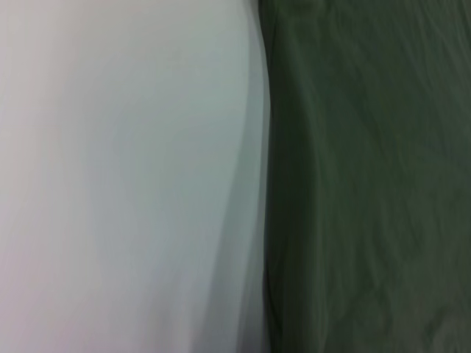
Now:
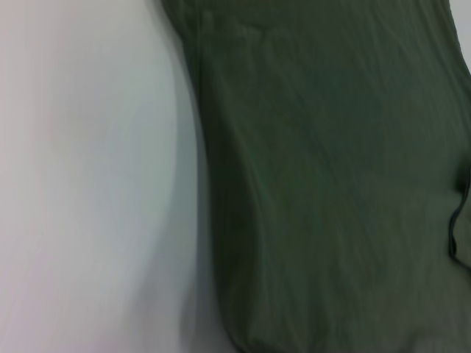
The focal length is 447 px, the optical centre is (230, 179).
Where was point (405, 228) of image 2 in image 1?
[441, 212]
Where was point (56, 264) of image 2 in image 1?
[148, 180]
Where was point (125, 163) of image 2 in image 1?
[206, 102]
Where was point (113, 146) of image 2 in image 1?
[197, 85]
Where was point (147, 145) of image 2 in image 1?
[224, 90]
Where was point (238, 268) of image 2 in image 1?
[297, 216]
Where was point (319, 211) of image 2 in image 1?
[368, 179]
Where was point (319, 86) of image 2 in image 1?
[372, 64]
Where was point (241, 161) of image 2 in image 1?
[304, 118]
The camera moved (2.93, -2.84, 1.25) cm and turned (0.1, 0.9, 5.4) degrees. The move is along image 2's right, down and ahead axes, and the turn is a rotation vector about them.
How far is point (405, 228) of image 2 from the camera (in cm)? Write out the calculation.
In image 1: (441, 212)
Lens distortion: small
Corrected for the turn = (441, 212) rotated by (-0.1, -0.9, -5.4) degrees = (435, 193)
Parallax in y = 193 - 228 = -35 px
Pixels from centre = 193 - 179 = 14 px
Depth = (focal length * move down - pixels from centre * move ahead) / parallax = (447 * (-2.84) - 14 * 1.25) / (-35) = (-1269.48 - 17.5) / (-35) = -1286.98 / (-35) = 36.8 cm
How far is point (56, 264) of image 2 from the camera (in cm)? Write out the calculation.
In image 1: (148, 180)
Lens distortion: small
Corrected for the turn = (148, 180) rotated by (-0.1, -0.9, -5.4) degrees = (141, 189)
Parallax in x = 141 - 56 = 85 px
Pixels from centre = 141 - 230 = -89 px
Depth = (focal length * move right - pixels from centre * move ahead) / parallax = (447 * 2.93 - (-89) * 1.25) / 85 = (1309.71 - (-111.25)) / 85 = 1420.96 / 85 = 16.7 cm
